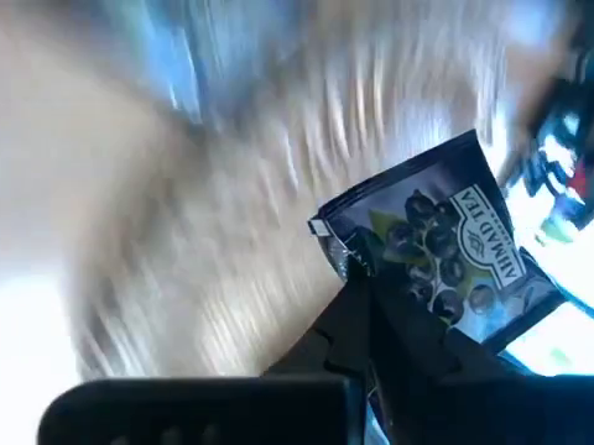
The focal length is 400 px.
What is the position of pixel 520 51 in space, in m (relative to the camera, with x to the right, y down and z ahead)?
(0.191, -0.147, 0.323)

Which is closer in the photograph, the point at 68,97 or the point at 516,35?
the point at 68,97

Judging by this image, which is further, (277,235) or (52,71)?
(277,235)

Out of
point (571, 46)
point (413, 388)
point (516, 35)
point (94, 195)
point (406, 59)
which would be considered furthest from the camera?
point (571, 46)

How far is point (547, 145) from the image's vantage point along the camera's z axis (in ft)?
1.532

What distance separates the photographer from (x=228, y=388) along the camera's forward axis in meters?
0.035

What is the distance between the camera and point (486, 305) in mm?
116

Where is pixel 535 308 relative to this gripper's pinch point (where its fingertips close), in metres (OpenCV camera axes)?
(0.055, 0.009, 0.012)

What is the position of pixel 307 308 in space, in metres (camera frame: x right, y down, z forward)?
(0.008, 0.061, 0.285)

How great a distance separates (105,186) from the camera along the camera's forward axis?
132mm

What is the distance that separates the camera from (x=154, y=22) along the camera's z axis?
0.116m

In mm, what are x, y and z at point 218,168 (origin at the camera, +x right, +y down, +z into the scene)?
(-30, -21, 157)

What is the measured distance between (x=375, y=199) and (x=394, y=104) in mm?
127

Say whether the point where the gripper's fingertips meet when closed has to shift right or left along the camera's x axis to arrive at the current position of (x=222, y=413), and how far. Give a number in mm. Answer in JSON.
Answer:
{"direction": "left", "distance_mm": 27}

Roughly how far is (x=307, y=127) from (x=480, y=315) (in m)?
0.108

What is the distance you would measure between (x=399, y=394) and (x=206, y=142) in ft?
0.363

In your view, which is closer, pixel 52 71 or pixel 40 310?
pixel 52 71

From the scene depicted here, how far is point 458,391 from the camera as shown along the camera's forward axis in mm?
47

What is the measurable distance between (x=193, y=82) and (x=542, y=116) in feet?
1.533

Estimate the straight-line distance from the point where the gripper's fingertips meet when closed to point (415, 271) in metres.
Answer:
0.016

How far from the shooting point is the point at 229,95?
0.146 meters

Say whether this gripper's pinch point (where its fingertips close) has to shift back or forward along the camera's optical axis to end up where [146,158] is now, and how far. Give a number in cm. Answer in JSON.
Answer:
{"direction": "forward", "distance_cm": 2.9}

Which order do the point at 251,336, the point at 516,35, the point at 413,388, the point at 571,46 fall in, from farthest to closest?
the point at 571,46 → the point at 516,35 → the point at 251,336 → the point at 413,388

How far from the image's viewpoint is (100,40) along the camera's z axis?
110 millimetres

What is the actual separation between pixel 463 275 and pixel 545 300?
0.102 feet

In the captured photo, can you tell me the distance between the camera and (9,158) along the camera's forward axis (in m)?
0.110

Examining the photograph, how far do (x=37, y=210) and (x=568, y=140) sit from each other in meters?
0.528
